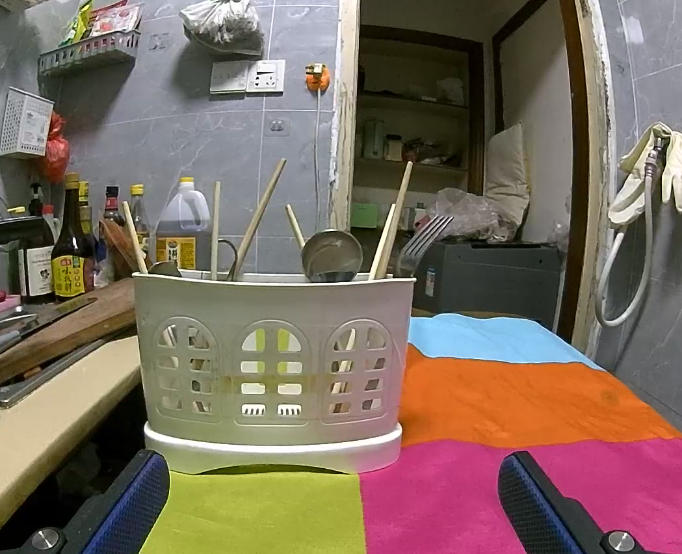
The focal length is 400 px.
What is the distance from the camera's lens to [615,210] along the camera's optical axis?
821mm

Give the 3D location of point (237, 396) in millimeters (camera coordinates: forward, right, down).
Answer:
(226, -62, 70)

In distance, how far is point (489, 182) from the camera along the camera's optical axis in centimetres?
190.4

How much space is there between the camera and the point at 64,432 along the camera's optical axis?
0.242 m

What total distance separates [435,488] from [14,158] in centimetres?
101.7

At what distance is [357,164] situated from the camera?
216.3 centimetres

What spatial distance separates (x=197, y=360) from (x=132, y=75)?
932mm

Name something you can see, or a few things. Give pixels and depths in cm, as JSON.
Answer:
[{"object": "multicoloured striped cloth", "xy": [491, 395], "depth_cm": 37.2}, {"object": "white plastic utensil holder", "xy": [273, 370], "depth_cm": 22.7}, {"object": "metal ladle", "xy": [331, 255], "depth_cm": 27.5}, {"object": "fork", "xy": [422, 240], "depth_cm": 148.9}, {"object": "beige counter", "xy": [23, 421], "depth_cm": 23.9}]

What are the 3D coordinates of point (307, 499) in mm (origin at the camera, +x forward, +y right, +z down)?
(205, -19, 128)

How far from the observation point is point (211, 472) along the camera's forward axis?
8.93 inches

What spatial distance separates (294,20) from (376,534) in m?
1.011

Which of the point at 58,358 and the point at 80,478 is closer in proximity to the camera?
the point at 80,478

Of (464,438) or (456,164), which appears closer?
(464,438)

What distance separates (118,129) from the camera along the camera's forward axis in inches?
32.83

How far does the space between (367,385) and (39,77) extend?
1.081 m

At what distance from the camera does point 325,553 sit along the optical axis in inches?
6.40

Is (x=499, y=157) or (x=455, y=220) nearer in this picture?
(x=455, y=220)

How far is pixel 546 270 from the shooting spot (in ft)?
4.376
